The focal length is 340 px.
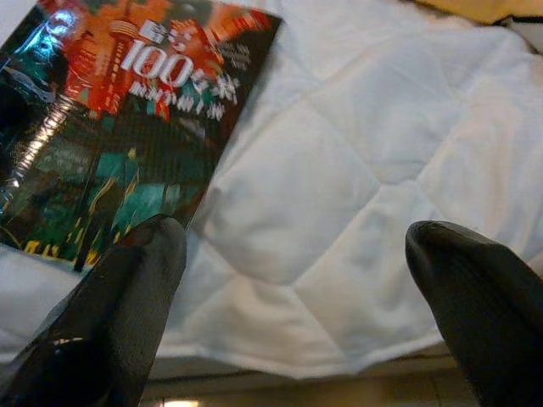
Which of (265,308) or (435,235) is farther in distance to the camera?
(265,308)

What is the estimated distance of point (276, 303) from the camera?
0.689ft

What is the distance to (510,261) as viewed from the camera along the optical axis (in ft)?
0.227

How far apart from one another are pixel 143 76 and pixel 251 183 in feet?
0.327

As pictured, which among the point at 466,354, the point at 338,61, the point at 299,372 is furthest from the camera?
the point at 338,61

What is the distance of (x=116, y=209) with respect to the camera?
18.8cm

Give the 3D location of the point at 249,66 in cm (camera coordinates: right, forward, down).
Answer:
(-1.5, 23.3, -9.1)

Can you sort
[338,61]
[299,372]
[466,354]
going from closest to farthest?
[466,354], [299,372], [338,61]

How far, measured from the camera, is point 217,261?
201 mm

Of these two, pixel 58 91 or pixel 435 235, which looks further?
pixel 58 91

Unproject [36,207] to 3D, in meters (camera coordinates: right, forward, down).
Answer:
(-0.126, 0.184, 0.004)

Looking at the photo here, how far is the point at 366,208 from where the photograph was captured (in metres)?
0.213

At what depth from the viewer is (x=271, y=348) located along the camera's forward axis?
20.6 centimetres

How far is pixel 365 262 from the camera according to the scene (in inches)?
8.32

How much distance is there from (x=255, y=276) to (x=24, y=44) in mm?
205

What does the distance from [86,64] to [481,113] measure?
273 mm

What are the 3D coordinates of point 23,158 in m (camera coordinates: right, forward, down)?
(-0.136, 0.189, -0.023)

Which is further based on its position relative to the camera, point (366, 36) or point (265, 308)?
point (366, 36)

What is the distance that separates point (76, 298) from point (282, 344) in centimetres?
16.5

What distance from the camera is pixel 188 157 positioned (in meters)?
0.200

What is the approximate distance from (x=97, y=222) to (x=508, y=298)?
185 mm

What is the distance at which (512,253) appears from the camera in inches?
2.81

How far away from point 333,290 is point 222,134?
4.58 inches
